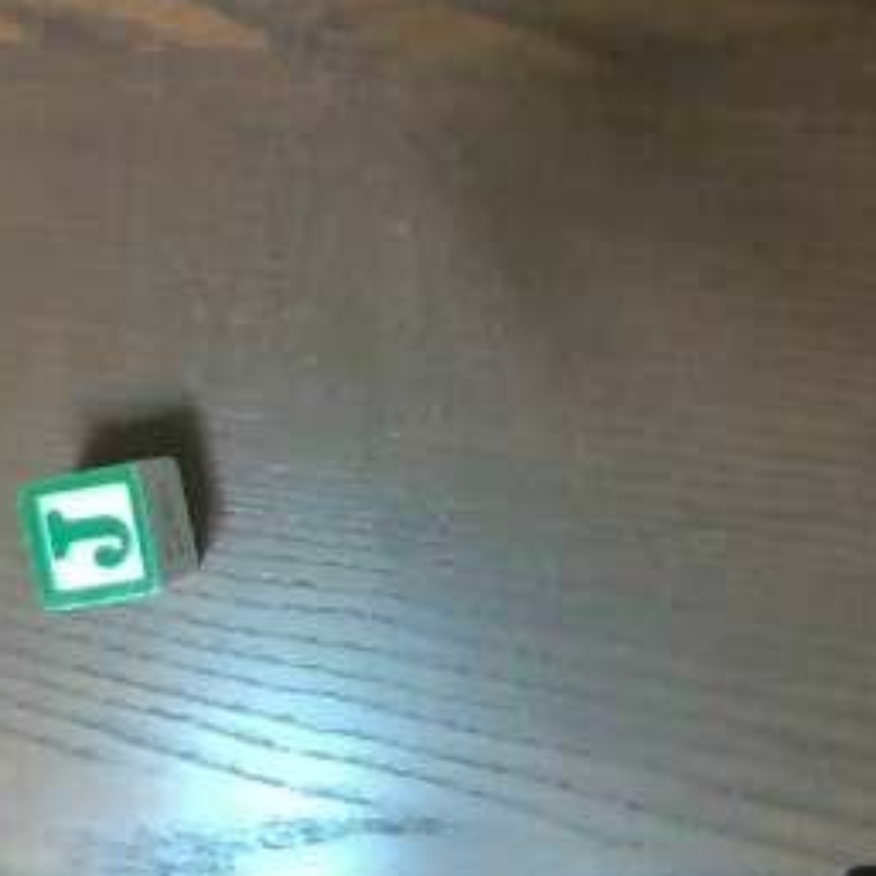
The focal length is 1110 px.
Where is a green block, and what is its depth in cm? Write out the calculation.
Location: (103, 512)
Edge pixels: (33, 550), (187, 520)
Apparent size = sqrt((187 - 33)^2 + (550 - 520)^2) = 157 px
Physical size: about 3.7 cm
Depth = focal length * physical size / apparent size = 1110 * 3.7 / 157 = 26.2 cm
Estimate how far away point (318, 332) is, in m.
0.266
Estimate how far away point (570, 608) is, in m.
0.261
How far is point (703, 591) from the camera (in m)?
0.255
